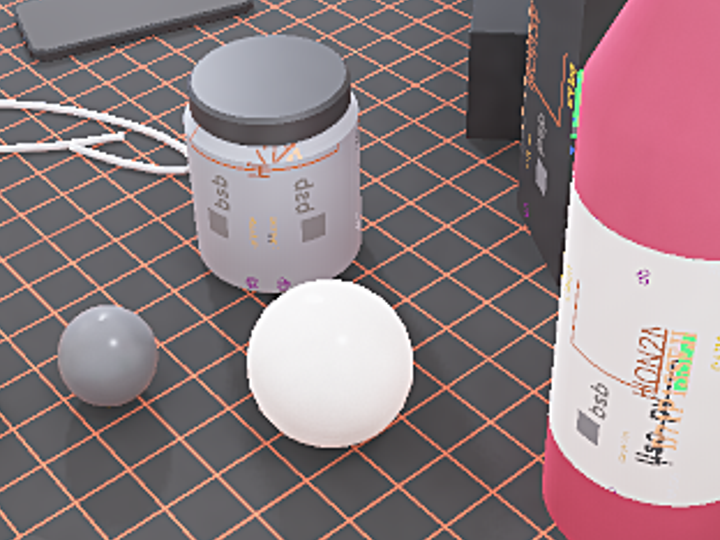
> depth check: the ball near (x=331, y=363) vs the phone near (x=130, y=10), which is farther
phone
> camera to the spot at (x=312, y=116) distance pls
Report lengths in millimeters. Digits only.
545
> The spot at (x=139, y=153) — depth? Report lengths in millimeters. Digits only.
694
> From where the camera sits, does the spot at (x=257, y=199) lie nearer than the spot at (x=672, y=298)?
No.
> I'd like the distance from the camera to the spot at (x=391, y=529). Report lengths in millimeters. Digits only.
504
> how far away is the phone near (x=130, y=10) from the ball near (x=331, y=363)
Report lengths in millimeters. Digits only.
390
> What's the distance between the spot at (x=594, y=21) and the spot at (x=257, y=199)? Report lengths in millimeters. Digits only.
159
